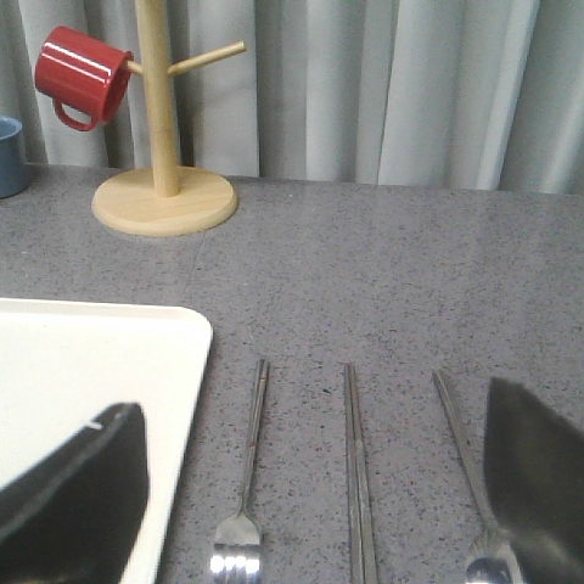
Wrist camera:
On which side, left or right, of the fingers is the fork at (235, 560)?
Answer: left
What advance is still needed to bring the fingertips level with the fork at (235, 560) (m)?
Answer: 0.147 meters
Vertical misalignment, gripper frame, to the fork at (235, 560): how much and which way (m)?
Answer: down: 0.179 meters
